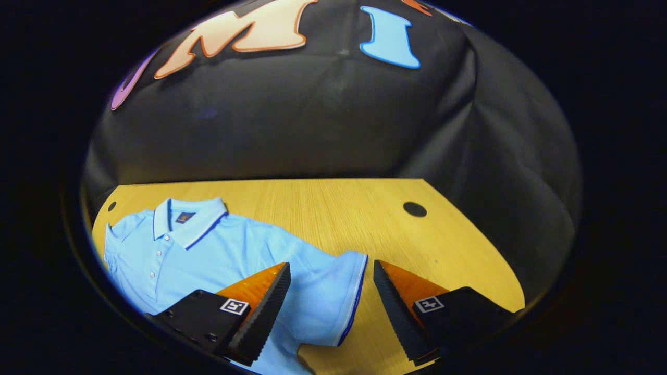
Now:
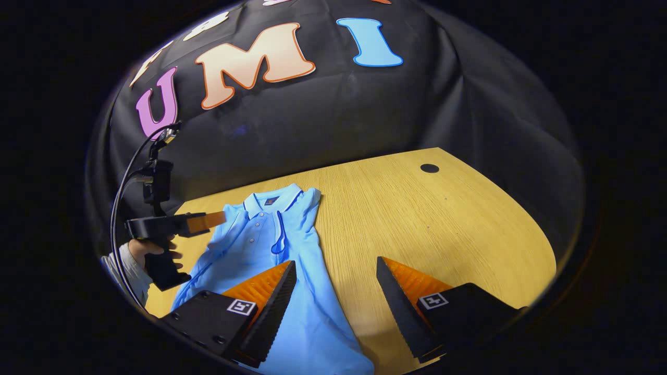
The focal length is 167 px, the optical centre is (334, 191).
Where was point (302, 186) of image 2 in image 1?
[232, 204]
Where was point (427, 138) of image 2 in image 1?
[413, 165]
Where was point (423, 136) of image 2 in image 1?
[410, 162]
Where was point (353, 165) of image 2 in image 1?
[310, 186]
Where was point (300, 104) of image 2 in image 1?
[262, 85]
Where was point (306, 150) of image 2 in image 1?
[251, 151]
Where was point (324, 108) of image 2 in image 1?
[294, 96]
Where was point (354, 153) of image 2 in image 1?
[316, 168]
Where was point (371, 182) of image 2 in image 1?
[331, 219]
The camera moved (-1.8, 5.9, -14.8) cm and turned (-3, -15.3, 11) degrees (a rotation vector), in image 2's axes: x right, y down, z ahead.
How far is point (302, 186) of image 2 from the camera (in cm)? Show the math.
Same point in image 1: (232, 204)
Lens distortion: too large to triangulate
Depth ≈ 45.7 cm
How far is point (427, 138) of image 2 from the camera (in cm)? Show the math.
Same point in image 1: (413, 165)
Lens distortion: too large to triangulate
Depth ≈ 53.3 cm
